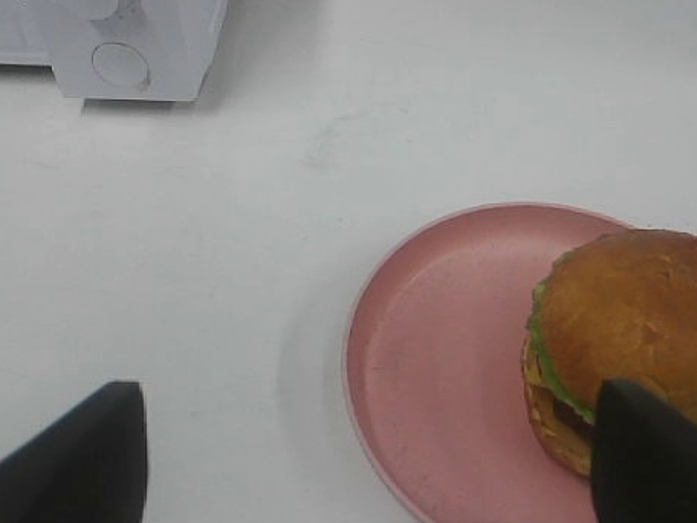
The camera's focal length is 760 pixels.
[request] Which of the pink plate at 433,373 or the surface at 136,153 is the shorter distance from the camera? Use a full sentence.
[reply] Of the surface at 136,153 and the pink plate at 433,373, the one nearer the lens is the pink plate at 433,373.
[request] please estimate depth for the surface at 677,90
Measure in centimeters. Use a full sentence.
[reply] Along the camera's viewing axis, the surface at 677,90 is 53.9 cm out.
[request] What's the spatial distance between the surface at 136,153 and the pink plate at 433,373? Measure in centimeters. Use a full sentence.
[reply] A string stretched from the surface at 136,153 to the pink plate at 433,373 would measure 25.4 cm.
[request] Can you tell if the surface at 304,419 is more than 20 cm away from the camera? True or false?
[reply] true
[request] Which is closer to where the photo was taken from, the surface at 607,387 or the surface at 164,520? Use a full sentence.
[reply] Between the surface at 164,520 and the surface at 607,387, the nearer to the camera turns out to be the surface at 607,387.
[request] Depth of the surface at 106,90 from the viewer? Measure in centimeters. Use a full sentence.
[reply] As far as I can tell, the surface at 106,90 is 51.4 cm from the camera.
